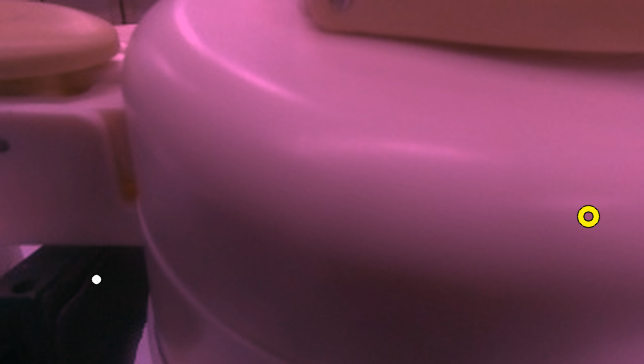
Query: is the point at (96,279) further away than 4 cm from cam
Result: yes
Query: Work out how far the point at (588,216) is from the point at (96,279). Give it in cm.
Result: 6.7 cm
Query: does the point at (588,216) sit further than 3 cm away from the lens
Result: yes
